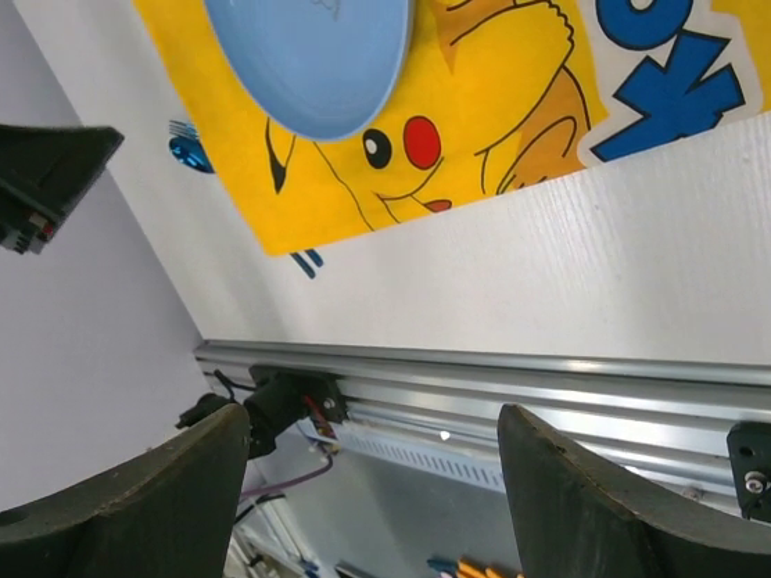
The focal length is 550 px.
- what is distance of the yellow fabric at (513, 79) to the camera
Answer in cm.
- 30.3 cm
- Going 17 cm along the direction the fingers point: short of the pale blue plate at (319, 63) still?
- Yes
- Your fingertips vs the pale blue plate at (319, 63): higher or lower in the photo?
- Lower
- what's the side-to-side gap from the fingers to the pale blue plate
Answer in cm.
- Left: 4.3 cm
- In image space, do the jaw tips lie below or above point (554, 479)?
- Above
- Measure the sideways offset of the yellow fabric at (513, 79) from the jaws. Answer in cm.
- Right: 7.6 cm
